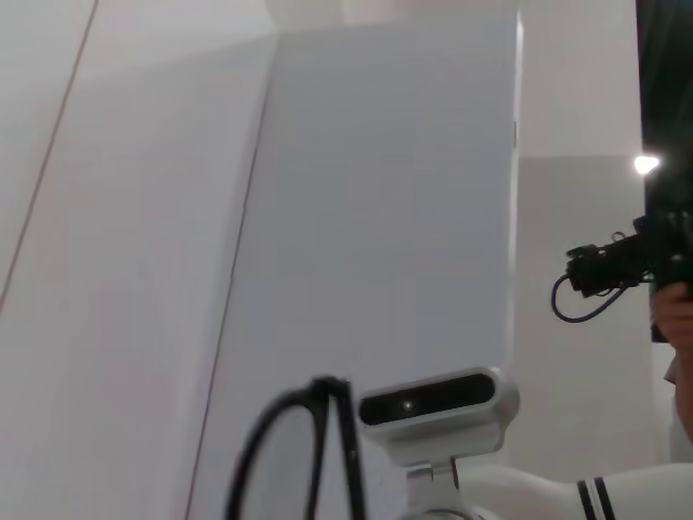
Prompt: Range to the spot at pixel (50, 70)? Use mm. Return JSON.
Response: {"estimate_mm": 587}

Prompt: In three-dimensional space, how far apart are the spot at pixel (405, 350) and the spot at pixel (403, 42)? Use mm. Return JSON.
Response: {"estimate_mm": 499}

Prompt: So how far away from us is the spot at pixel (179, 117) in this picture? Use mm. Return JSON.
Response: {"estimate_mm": 799}

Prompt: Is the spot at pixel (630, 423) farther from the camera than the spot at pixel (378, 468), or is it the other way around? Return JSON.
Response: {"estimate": "spot at pixel (630, 423)"}

